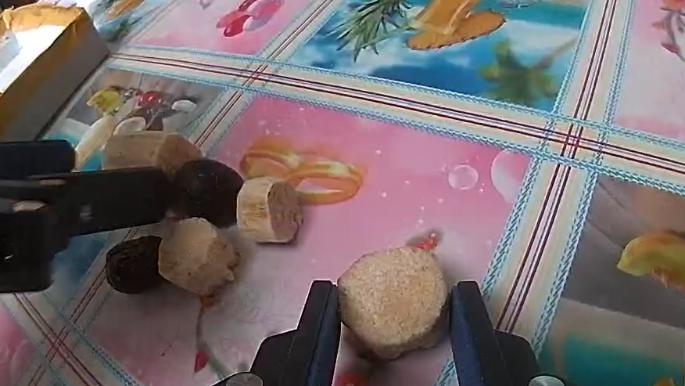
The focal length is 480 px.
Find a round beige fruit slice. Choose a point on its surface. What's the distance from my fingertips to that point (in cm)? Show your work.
Where the fingertips would meet: pixel (393, 303), depth ≈ 12.9 cm
Round beige fruit slice: pixel (391, 304), depth ≈ 11.4 cm
Forward = object depth - fingertip depth = 11.4 - 12.9 = -1.5 cm
Right of the fingertips ≈ -0.1 cm
Down from the fingertips ≈ -0.4 cm
Distance = sqrt(forward^2 + right^2 + down^2) = sqrt((-1.5)^2 + (-0.1)^2 + (-0.4)^2) = 1.6 cm
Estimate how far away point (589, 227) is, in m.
0.13
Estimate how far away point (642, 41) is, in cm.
17.9
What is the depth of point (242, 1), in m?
0.28
